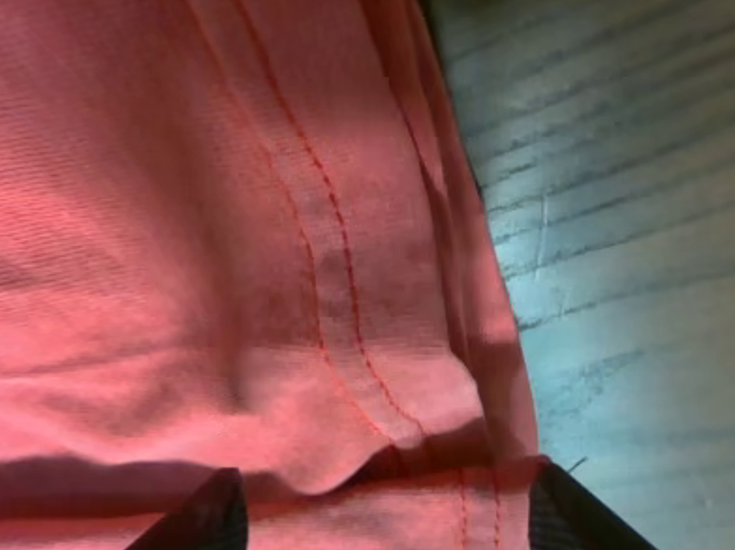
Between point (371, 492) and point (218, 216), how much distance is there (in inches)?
2.70

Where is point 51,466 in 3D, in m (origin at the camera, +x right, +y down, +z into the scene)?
(-0.069, 0.042, 0.134)

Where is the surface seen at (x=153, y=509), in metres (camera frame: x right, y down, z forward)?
(-0.050, 0.055, 0.141)

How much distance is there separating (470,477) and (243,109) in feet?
0.278

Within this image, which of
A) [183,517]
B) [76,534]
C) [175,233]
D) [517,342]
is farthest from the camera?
[76,534]

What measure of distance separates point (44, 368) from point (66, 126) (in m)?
0.049

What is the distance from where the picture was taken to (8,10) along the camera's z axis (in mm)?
76

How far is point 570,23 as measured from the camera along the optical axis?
83 mm

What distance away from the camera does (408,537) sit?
0.132 meters

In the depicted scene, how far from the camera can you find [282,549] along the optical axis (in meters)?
0.136

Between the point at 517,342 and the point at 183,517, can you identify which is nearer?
the point at 183,517

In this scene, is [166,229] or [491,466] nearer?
[166,229]

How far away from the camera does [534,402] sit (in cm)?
13.7

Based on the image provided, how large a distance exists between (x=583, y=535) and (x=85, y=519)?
12.0cm

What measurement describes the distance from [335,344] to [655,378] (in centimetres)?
7.4

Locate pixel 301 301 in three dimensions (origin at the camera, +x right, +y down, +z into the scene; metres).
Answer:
(-0.011, 0.005, 0.105)

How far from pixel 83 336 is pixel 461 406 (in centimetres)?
6.9

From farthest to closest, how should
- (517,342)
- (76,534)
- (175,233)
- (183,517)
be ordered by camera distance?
(76,534), (517,342), (175,233), (183,517)

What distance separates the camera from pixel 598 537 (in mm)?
68

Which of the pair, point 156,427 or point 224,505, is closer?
point 224,505

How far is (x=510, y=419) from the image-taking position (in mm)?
128

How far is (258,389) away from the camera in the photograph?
0.378 ft

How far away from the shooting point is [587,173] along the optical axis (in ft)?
0.323
